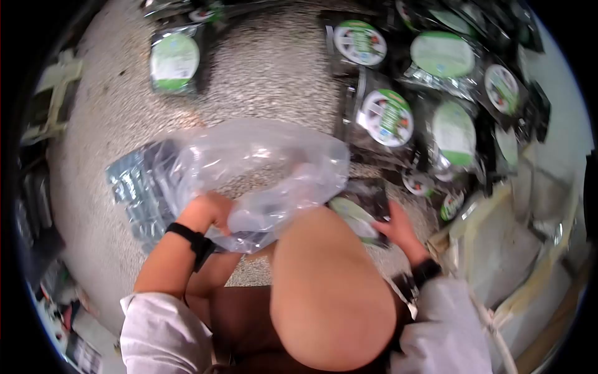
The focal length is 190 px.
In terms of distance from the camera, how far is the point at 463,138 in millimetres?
337

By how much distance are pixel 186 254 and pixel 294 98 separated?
441 millimetres

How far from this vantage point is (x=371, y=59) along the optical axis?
1.208 feet

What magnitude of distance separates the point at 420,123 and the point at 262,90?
1.346ft

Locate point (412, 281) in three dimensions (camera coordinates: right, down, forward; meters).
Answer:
(0.237, 0.188, 0.354)

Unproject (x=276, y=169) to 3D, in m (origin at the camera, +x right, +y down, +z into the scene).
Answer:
(-0.090, -0.083, 0.541)

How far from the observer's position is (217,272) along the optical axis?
1.307 feet

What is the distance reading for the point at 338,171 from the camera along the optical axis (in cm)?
35.4

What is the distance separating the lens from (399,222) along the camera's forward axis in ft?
1.306

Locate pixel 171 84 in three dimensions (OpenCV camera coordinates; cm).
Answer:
(-35.2, -29.6, 33.4)

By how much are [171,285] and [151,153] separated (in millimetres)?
301

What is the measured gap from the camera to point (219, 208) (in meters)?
0.350

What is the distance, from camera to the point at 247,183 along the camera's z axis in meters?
0.550

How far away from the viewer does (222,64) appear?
38.8 centimetres

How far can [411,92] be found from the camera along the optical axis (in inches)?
14.98
